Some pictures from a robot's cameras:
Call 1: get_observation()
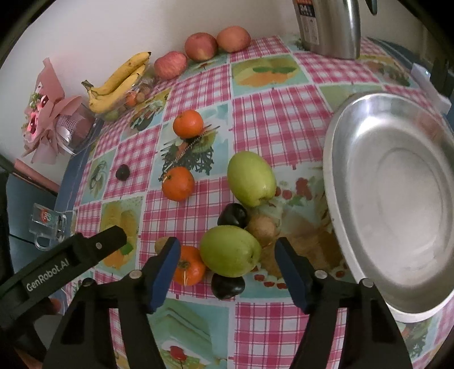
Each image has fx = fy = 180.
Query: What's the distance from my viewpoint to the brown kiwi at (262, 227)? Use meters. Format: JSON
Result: {"value_m": 0.132}
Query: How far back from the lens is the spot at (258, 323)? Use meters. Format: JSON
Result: {"value_m": 0.120}
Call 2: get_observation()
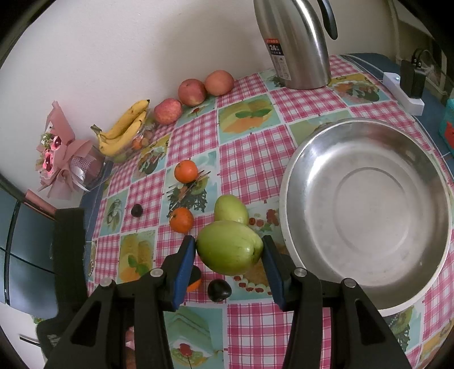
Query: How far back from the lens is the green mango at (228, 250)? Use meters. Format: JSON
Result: {"value_m": 0.100}
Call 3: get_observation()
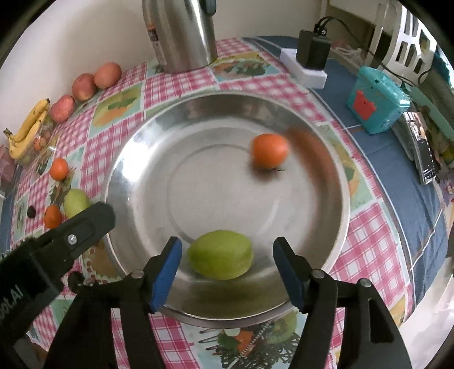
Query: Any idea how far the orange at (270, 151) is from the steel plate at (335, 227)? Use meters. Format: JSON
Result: {"value_m": 0.089}
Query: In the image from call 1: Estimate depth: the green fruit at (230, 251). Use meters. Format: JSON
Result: {"value_m": 0.111}
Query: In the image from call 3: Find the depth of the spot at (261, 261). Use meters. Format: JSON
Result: {"value_m": 0.142}
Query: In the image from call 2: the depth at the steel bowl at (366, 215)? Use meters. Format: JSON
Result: {"value_m": 0.152}
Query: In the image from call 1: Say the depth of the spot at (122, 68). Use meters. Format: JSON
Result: {"value_m": 0.285}
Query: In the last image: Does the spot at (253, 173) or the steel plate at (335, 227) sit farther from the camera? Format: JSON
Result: {"value": "spot at (253, 173)"}
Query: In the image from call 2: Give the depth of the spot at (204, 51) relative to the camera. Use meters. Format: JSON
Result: {"value_m": 0.335}
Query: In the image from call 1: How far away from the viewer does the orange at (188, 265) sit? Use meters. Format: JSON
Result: {"value_m": 0.131}
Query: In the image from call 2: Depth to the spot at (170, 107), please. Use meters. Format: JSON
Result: {"value_m": 0.395}
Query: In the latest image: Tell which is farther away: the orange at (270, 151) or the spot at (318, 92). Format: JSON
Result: {"value": "spot at (318, 92)"}
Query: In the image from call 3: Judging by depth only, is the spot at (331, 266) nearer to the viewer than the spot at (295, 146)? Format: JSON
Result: {"value": true}
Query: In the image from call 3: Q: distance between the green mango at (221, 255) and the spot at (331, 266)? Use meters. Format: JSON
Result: {"value_m": 0.084}
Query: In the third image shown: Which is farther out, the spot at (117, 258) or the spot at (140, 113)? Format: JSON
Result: {"value": "spot at (140, 113)"}
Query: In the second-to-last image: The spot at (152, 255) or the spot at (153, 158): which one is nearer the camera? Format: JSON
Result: {"value": "spot at (152, 255)"}
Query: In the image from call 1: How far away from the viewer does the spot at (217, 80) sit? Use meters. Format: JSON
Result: {"value_m": 0.253}
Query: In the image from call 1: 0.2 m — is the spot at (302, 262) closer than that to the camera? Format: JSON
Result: {"value": true}
